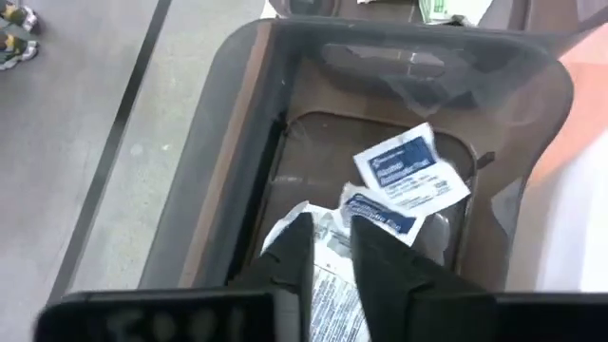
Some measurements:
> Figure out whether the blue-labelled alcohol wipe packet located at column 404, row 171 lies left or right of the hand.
right
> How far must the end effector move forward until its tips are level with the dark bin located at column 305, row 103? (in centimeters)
about 11.9 cm
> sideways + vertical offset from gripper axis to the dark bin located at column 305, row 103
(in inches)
left 0.5 in / up 1.1 in
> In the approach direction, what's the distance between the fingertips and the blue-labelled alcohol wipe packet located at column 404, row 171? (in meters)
about 0.076 m
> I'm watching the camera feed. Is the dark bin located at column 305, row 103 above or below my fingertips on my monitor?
above
